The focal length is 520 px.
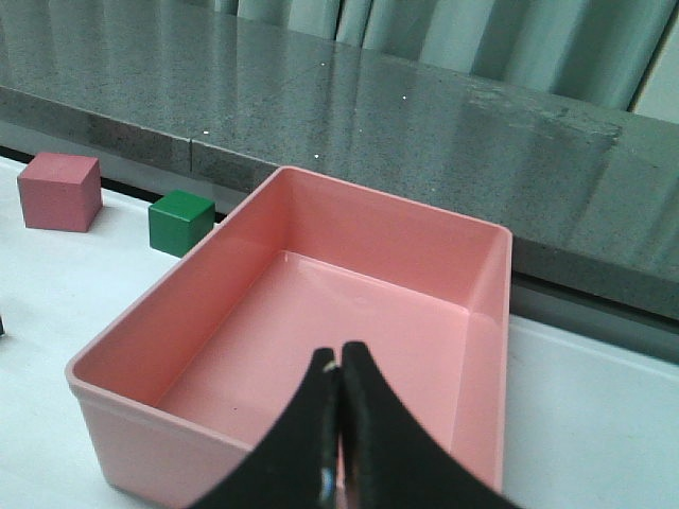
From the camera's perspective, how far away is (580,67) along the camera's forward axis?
3.403 ft

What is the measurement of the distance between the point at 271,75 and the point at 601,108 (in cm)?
64.7

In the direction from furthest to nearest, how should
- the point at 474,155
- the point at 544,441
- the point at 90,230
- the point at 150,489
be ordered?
the point at 474,155 → the point at 90,230 → the point at 544,441 → the point at 150,489

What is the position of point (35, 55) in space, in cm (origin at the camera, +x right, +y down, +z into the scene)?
(-39.8, -24.7, 69.7)

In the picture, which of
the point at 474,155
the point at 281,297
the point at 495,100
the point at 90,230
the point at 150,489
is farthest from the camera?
the point at 495,100

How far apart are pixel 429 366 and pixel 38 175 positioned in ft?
1.39

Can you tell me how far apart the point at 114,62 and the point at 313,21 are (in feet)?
1.62

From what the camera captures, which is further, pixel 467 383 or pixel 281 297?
pixel 281 297

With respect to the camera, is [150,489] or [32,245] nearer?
[150,489]

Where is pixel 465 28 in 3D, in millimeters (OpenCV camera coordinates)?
(254, -421, 1034)

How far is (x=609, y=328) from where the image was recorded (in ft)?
1.77

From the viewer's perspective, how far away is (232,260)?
0.45 m

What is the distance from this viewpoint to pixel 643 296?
503 mm

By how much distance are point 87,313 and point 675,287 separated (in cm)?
53.4

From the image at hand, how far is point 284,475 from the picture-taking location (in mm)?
67

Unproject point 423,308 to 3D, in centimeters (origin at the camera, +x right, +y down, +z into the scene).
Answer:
(9.0, 6.8, 53.6)

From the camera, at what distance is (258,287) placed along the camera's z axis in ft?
1.69

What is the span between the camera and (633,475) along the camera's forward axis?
0.41 m

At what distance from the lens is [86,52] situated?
74.7cm

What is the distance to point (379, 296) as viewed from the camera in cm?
54.0

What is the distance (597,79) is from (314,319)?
2.848 feet

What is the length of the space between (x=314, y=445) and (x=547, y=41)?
1112 mm

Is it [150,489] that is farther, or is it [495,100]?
[495,100]
